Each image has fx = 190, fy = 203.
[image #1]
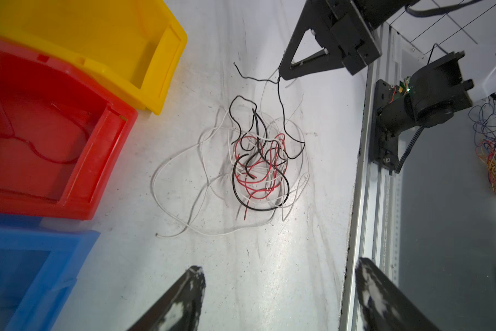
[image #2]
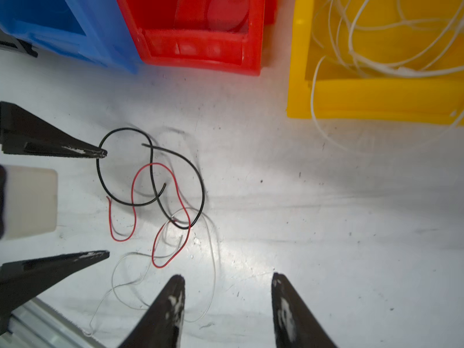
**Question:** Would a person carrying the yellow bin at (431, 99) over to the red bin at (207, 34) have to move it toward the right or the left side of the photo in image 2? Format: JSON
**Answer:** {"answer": "left"}

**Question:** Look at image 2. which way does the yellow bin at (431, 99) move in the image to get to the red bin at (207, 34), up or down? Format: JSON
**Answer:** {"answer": "up"}

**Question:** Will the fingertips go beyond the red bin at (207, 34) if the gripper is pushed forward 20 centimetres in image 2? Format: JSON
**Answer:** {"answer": true}

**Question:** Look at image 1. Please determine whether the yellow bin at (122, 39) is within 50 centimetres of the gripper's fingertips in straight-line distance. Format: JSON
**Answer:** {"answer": true}

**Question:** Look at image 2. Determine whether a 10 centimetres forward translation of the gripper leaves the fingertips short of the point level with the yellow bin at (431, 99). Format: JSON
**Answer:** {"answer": false}

